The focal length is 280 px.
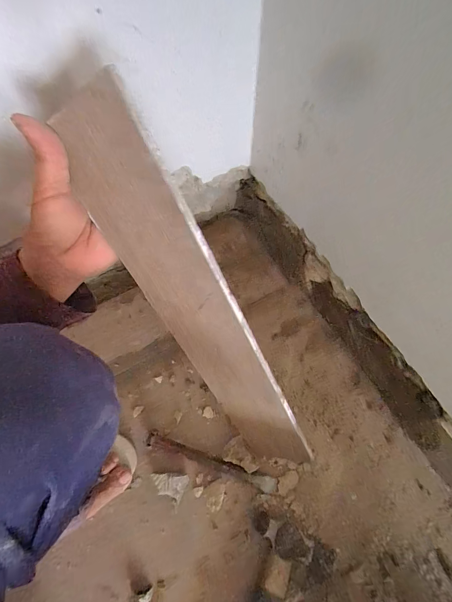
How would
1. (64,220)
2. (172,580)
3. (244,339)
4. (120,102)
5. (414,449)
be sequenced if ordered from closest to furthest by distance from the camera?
1. (120,102)
2. (64,220)
3. (244,339)
4. (172,580)
5. (414,449)

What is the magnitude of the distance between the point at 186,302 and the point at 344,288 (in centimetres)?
26.2

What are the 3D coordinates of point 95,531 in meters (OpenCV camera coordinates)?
(-0.187, 0.331, 0.407)

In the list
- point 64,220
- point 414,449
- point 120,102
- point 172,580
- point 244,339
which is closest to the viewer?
point 120,102

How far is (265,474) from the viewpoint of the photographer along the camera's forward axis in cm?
42.7

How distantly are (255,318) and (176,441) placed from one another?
0.250 metres

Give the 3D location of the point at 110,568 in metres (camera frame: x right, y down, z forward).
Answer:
(-0.161, 0.373, 0.395)

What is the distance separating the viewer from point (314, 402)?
48.0 centimetres

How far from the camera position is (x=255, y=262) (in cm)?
59.1

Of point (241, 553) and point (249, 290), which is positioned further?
point (249, 290)

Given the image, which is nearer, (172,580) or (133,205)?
(133,205)

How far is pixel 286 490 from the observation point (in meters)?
0.422

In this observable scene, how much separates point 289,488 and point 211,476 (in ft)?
0.388

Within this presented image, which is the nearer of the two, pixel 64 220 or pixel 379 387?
pixel 64 220

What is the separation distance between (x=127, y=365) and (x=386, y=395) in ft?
1.470

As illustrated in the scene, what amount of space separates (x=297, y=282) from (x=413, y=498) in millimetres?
381

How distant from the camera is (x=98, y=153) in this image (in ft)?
0.715

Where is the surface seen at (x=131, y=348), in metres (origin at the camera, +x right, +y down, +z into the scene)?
(-0.174, 0.086, 0.521)

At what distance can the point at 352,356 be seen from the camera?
0.507 m

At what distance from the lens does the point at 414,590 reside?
373 millimetres

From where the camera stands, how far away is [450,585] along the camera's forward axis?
37.5cm

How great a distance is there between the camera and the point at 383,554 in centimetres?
39.2

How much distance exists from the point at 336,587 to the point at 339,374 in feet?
0.918
